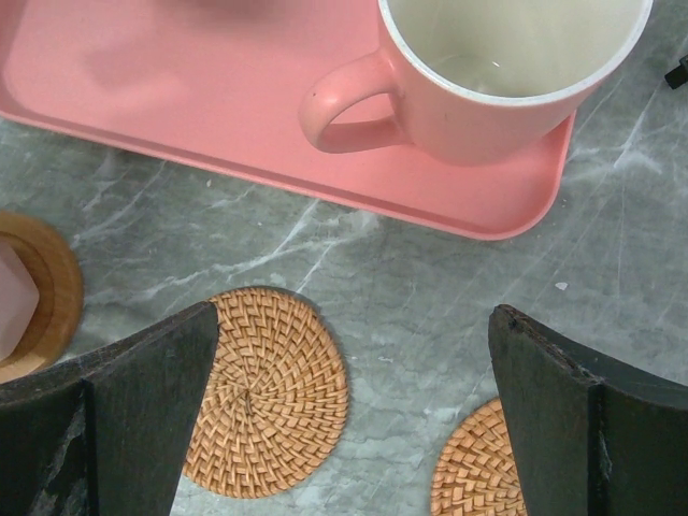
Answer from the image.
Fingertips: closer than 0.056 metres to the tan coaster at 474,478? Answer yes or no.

no

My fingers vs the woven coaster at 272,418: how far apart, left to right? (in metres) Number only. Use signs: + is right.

-0.042

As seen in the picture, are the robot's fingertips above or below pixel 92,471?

above

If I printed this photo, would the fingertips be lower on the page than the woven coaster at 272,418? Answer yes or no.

no

